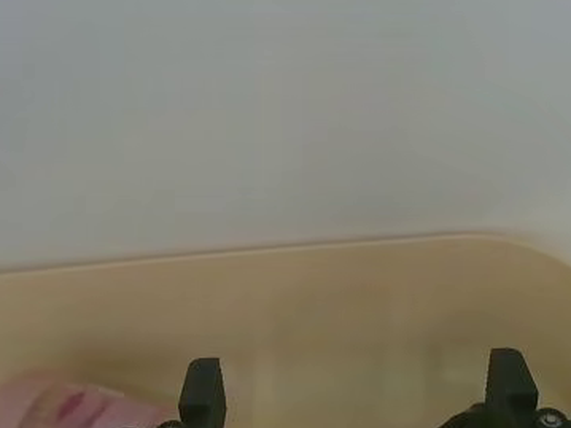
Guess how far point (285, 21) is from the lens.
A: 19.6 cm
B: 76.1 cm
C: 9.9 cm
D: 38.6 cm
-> A
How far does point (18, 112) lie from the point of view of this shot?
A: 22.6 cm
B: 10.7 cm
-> A
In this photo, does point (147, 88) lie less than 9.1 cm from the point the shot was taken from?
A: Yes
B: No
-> B
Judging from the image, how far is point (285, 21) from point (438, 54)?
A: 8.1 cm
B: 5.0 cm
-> B
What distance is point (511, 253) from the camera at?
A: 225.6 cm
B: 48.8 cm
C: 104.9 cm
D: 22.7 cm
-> D
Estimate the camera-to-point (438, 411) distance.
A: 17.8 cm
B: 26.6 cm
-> B
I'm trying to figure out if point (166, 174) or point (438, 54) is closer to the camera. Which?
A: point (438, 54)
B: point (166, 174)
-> A
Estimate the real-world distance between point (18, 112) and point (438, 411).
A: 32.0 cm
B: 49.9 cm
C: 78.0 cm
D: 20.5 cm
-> D
